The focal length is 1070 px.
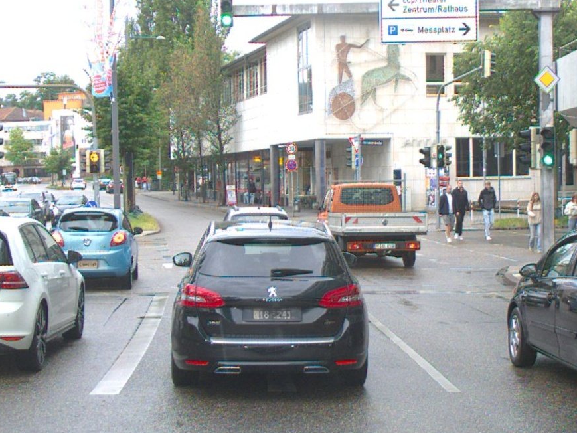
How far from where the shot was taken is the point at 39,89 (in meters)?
41.5

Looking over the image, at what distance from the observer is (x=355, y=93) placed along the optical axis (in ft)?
181

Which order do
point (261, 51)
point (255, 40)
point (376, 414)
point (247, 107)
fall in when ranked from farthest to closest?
1. point (247, 107)
2. point (261, 51)
3. point (255, 40)
4. point (376, 414)

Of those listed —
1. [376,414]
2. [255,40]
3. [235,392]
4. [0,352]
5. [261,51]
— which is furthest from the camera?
[261,51]

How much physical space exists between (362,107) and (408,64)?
3342mm

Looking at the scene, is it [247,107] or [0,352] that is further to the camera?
[247,107]

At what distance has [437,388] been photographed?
9.55 m

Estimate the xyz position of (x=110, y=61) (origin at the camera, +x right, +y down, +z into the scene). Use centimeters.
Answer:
(-736, -612, 4453)

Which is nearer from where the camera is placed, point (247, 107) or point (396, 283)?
point (396, 283)

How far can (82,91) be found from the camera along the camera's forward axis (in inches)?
1638

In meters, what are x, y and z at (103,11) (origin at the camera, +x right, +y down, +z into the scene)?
(-7.77, -8.18, 45.12)

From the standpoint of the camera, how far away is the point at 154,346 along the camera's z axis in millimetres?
12285

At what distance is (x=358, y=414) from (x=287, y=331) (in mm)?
912

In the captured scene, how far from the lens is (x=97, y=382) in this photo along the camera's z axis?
9.69 meters

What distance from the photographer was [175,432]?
7689 mm

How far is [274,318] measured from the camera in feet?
29.0

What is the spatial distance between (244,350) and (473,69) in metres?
35.4

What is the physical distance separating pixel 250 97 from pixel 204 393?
67920 millimetres

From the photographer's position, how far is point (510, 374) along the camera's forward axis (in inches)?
414

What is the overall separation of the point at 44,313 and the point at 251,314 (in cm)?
277

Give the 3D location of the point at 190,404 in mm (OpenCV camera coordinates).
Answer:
(-803, 1461, 8751)

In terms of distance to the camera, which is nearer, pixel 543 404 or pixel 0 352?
pixel 543 404

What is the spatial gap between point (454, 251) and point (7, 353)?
21224mm
